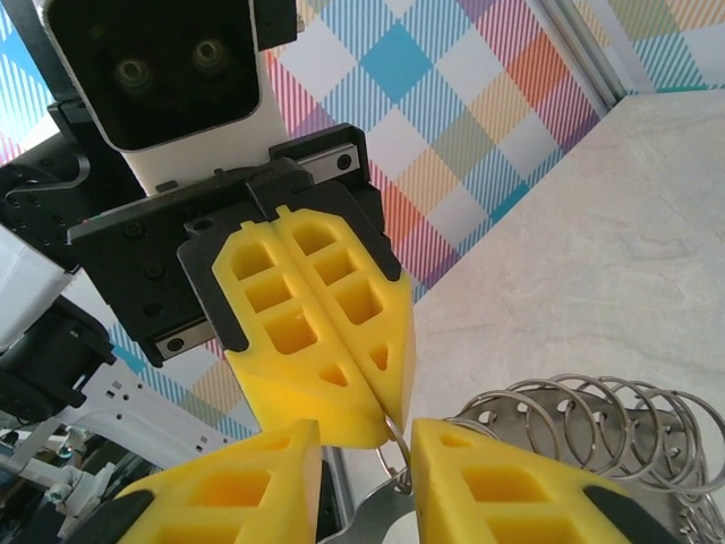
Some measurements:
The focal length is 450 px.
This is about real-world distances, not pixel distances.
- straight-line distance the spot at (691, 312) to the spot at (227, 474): 47 cm
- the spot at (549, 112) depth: 78 cm
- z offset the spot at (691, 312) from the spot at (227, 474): 33 cm
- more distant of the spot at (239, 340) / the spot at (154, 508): the spot at (239, 340)
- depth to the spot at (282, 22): 12 cm
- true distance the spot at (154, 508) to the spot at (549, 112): 86 cm
